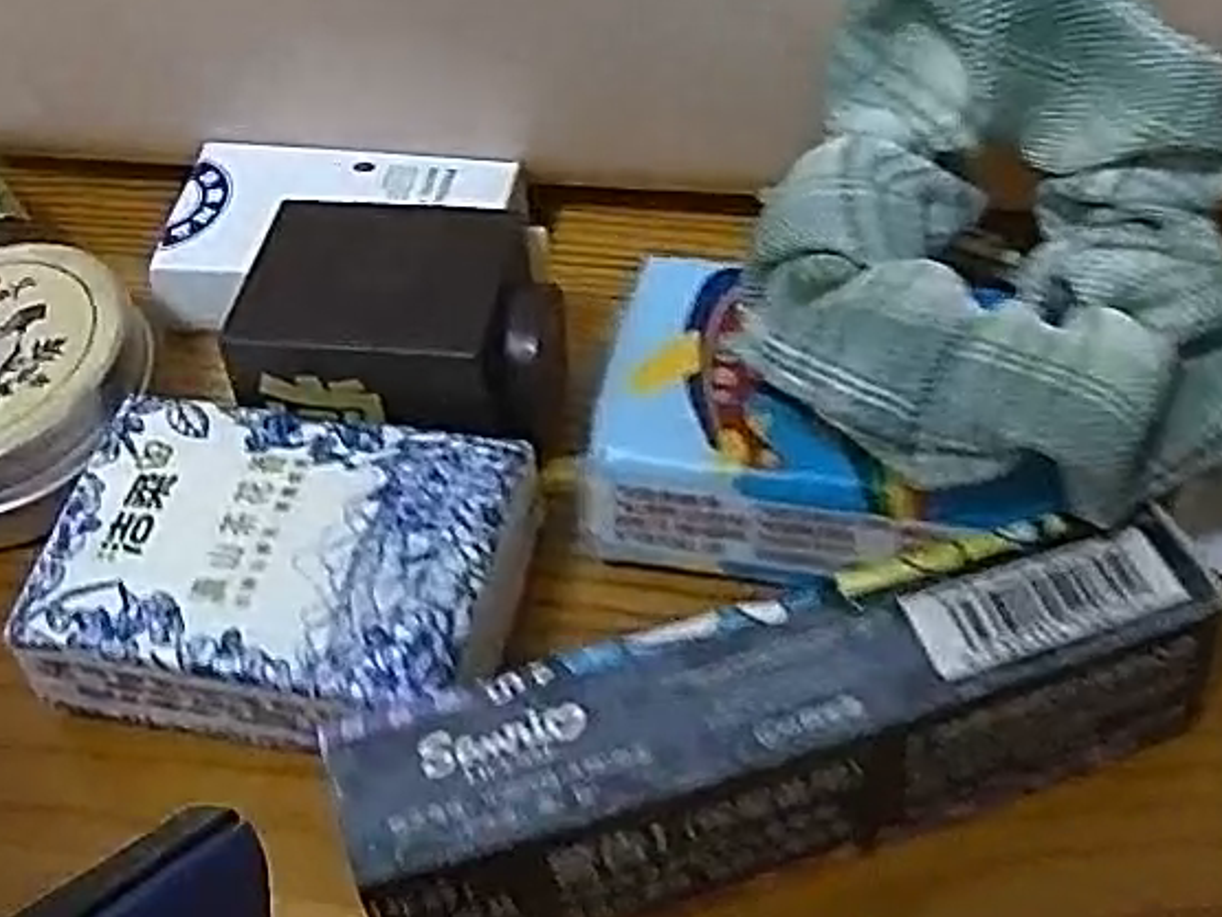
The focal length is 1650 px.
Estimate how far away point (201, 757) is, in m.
0.209
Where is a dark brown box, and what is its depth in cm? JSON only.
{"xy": [392, 317], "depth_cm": 22.3}
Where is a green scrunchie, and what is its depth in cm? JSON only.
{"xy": [1005, 238], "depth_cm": 23.1}
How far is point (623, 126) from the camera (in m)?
0.265
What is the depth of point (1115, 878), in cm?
20.1
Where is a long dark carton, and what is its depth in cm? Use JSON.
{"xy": [783, 748], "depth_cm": 18.6}
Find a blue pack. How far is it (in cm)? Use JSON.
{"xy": [697, 460], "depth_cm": 21.7}
